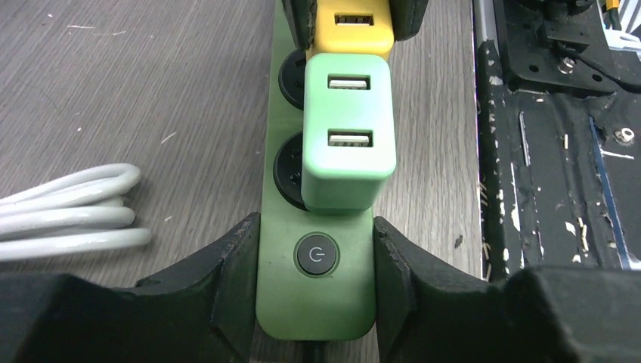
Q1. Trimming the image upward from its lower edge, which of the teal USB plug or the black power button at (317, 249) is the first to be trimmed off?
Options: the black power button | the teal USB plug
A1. the black power button

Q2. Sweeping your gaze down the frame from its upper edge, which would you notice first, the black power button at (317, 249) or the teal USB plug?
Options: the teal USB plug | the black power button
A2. the teal USB plug

